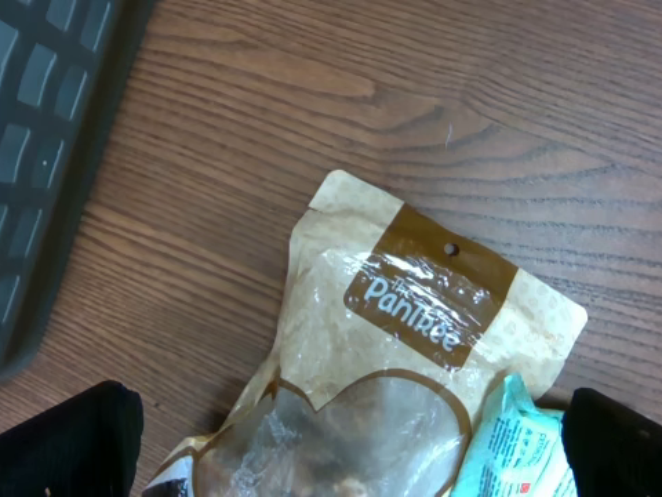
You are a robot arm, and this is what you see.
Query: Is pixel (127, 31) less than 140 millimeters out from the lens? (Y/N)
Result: N
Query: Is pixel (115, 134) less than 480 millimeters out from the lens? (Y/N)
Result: Y
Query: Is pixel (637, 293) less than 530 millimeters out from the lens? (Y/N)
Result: Y
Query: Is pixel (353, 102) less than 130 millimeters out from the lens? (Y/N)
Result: N
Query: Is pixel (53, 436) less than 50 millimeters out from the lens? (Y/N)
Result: N
